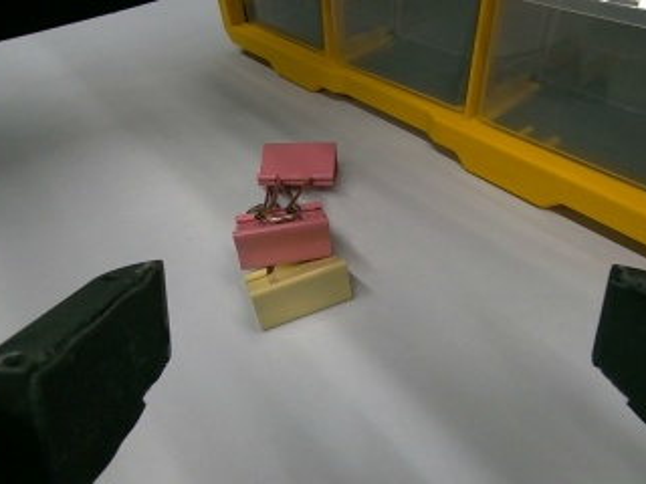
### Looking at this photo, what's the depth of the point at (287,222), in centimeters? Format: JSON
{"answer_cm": 19.3}

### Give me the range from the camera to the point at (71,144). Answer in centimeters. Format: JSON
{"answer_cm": 31.7}

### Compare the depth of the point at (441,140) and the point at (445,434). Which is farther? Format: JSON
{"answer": "point at (441,140)"}

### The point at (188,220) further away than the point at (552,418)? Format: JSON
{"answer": true}

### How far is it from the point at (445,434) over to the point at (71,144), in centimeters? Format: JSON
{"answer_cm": 30.9}

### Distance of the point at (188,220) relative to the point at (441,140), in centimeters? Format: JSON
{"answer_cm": 15.0}

